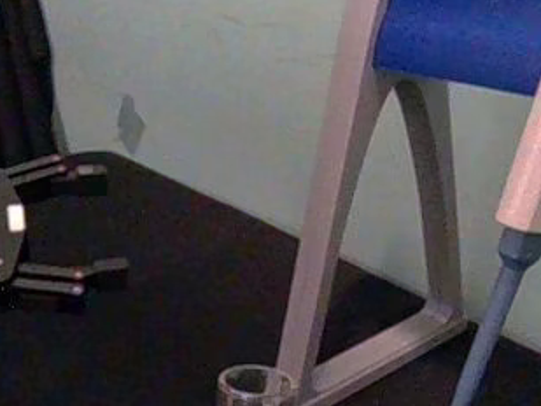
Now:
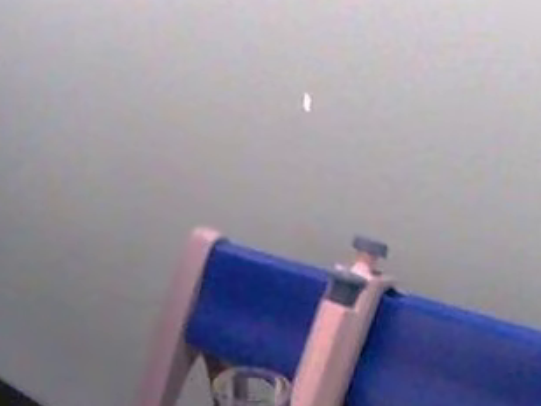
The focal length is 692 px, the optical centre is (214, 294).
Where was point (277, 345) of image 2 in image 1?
[509, 41]
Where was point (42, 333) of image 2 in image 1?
[203, 118]
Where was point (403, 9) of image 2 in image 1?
out of view
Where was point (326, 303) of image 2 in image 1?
out of view
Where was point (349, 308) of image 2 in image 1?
out of view
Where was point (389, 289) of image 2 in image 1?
out of view
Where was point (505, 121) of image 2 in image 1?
out of view
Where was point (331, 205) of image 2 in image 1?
out of view
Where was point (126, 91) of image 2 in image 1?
out of view
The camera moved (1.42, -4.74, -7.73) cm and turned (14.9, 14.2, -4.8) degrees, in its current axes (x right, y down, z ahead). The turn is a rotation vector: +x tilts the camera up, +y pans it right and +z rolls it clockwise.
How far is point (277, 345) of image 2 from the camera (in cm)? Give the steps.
Match in image 1: (509, 41)
Lens distortion: small
With the camera's turn undone = (509, 41) rotated by (-14.9, -14.2, 4.8) degrees = (322, 257)
Parallax in y = 257 - 345 = -88 px
Pixels from centre = 257 - 294 = -37 px
Depth = (focal length × move down - pixels from centre × move ahead) / parallax = (692 × (-4.74) - (-37) × (-7.73)) / (-88) = (-3280.08 - 286.01) / (-88) = -3566.09 / (-88) = 40.5 cm
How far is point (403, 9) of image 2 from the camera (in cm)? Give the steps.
Match in image 1: out of view, so can't triangulate
Depth by eye ≈ 44.0 cm
